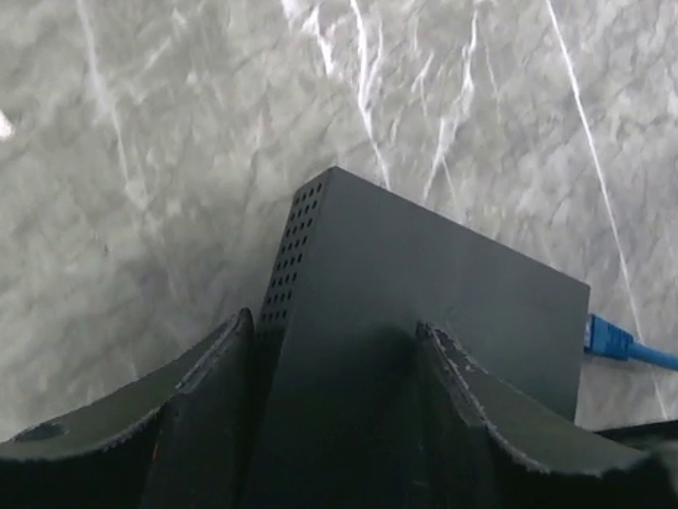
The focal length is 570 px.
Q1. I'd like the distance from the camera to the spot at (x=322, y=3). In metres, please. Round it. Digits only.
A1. 0.19

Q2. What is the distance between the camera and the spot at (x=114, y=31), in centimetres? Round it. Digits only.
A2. 16

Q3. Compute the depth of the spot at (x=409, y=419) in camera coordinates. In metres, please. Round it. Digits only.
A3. 0.15

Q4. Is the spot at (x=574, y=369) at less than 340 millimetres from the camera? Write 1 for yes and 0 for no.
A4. 1

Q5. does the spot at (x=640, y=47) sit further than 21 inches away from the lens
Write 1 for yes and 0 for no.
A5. 0

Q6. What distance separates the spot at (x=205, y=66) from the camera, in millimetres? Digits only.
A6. 165

